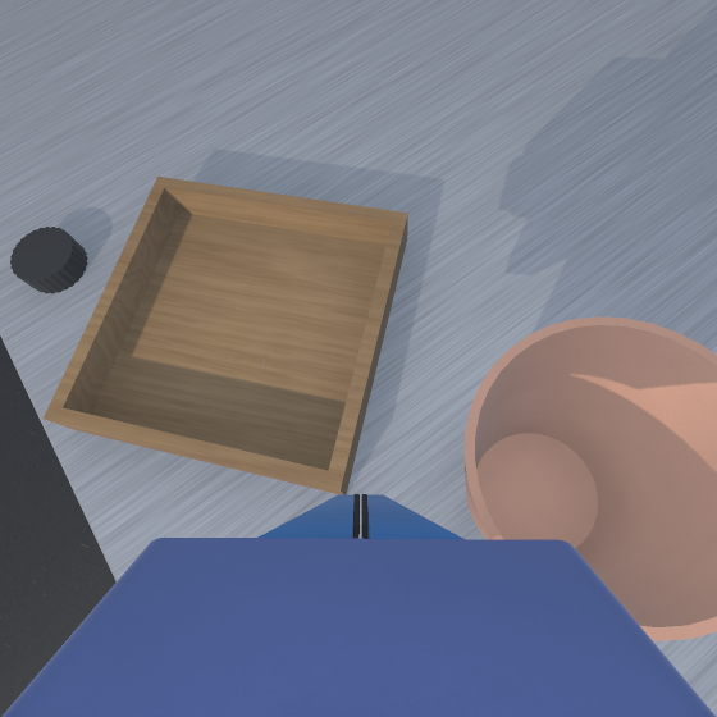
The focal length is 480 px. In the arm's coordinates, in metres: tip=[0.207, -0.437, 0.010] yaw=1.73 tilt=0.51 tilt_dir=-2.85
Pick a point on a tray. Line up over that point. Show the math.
Tray: at (240, 332)
Spot straight below the gripper: (373, 515)
Error right in the image: about -0.074 m
Error up in the image: about 0.098 m
Image right, in the arm's axes = (cos(yaw), sin(yaw)) = (cos(1.73), sin(1.73)) = (-0.159, 0.987)
Image up, in the arm's axes = (-sin(yaw), cos(yaw)) = (-0.987, -0.159)
Move = error right * image right + error up * image up = -0.074 * (-0.159, 0.987) + 0.098 * (-0.987, -0.159) = (-0.085, -0.089) m
Target = tip + move = (0.207, -0.437) + (-0.085, -0.089) = (0.122, -0.526) m
Length of the move = sqrt((-0.085)^2 + (-0.089)^2) = 0.123 m
Lined up to begin with (within 0.02 m)? 0.123 >= 0.02, so no
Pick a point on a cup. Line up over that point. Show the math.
Cup: at (607, 461)
Spot straight below the gripper: (373, 515)
Error right in the image: about 0.105 m
Error up in the image: about 0.022 m
Image right, in the arm's axes = (cos(yaw), sin(yaw)) = (cos(1.73), sin(1.73)) = (-0.159, 0.987)
Image up, in the arm's axes = (-sin(yaw), cos(yaw)) = (-0.987, -0.159)
Move = error right * image right + error up * image up = 0.105 * (-0.159, 0.987) + 0.022 * (-0.987, -0.159) = (-0.038, 0.100) m
Target = tip + move = (0.207, -0.437) + (-0.038, 0.100) = (0.169, -0.337) m
Length of the move = sqrt((-0.038)^2 + 0.100^2) = 0.107 m
Lined up to begin with (within 0.02 m)? 0.107 >= 0.02, so no
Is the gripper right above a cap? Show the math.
Cap: at (49, 260)
Spot straight below the gripper: (373, 515)
Error right in the image: about -0.191 m
Error up in the image: about 0.143 m
Image right, in the arm's axes = (cos(yaw), sin(yaw)) = (cos(1.73), sin(1.73)) = (-0.159, 0.987)
Image up, in the arm's axes = (-sin(yaw), cos(yaw)) = (-0.987, -0.159)
Move = error right * image right + error up * image up = -0.191 * (-0.159, 0.987) + 0.143 * (-0.987, -0.159) = (-0.111, -0.211) m
Target = tip + move = (0.207, -0.437) + (-0.111, -0.211) = (0.096, -0.648) m
Length of the move = sqrt((-0.111)^2 + (-0.211)^2) = 0.238 m
Lined up (within 0.02 m)? 0.238 >= 0.02, so no
